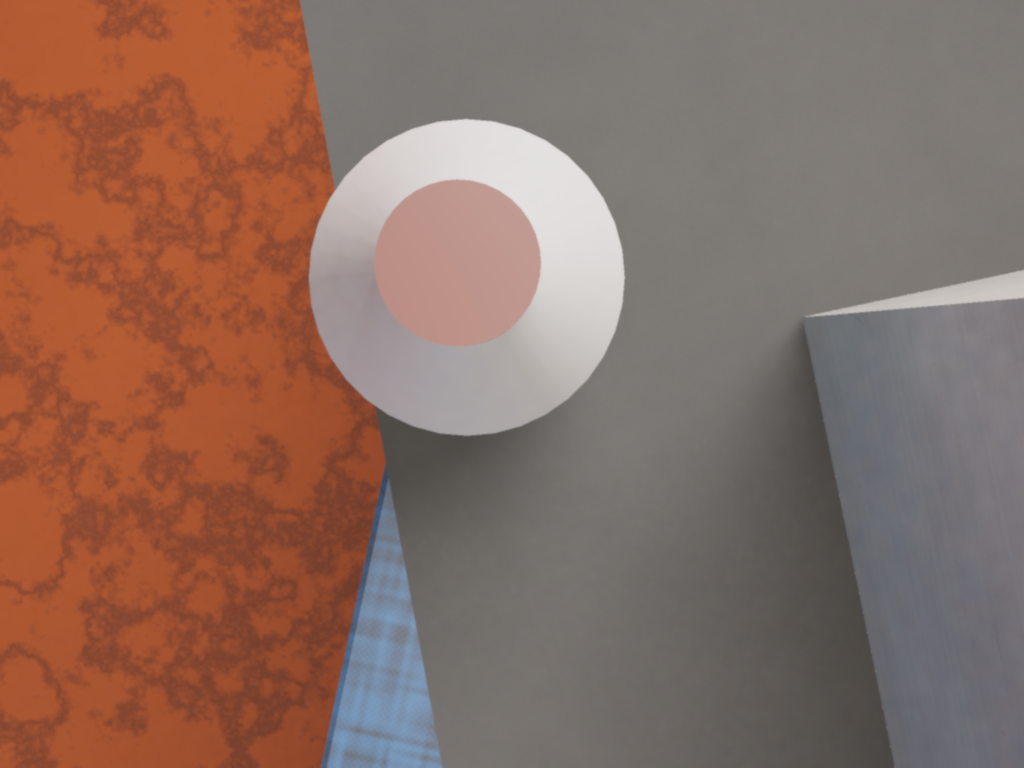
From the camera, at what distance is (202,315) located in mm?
1170

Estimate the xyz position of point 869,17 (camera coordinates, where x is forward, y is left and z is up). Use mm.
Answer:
(432, -113, 115)

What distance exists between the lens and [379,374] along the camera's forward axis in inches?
11.49

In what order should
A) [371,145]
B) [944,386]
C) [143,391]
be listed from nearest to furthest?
[944,386] → [371,145] → [143,391]

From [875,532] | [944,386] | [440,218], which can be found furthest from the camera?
[875,532]

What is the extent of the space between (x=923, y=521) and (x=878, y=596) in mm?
72

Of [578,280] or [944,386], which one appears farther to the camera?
[944,386]

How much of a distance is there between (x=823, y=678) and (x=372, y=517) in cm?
77.0

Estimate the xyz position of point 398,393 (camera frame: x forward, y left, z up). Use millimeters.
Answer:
(294, 24, -2)

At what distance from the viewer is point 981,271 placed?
434mm

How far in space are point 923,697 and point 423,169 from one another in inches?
8.39

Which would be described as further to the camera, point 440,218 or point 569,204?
point 569,204

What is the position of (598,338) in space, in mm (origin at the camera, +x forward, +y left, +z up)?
(299, -19, 10)

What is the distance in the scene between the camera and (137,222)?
1168 millimetres

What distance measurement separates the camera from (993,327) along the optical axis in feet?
0.879

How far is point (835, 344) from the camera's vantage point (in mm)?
399

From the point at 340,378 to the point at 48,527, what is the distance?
0.923ft

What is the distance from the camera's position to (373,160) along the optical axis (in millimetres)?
298

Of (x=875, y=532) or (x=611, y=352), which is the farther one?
(x=611, y=352)

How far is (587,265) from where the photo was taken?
11.34 inches

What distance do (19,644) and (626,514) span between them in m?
0.891

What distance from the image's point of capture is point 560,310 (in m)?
0.280

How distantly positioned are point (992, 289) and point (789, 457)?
12.3cm
